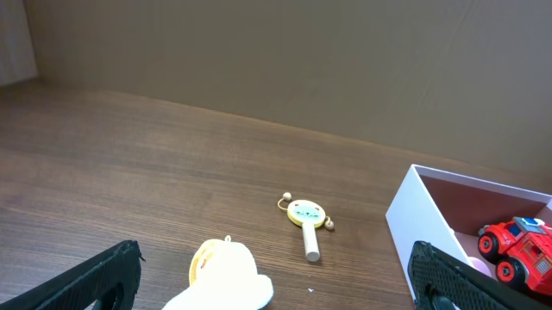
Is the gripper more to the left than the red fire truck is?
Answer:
yes
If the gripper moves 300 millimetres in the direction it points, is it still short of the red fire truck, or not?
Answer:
no
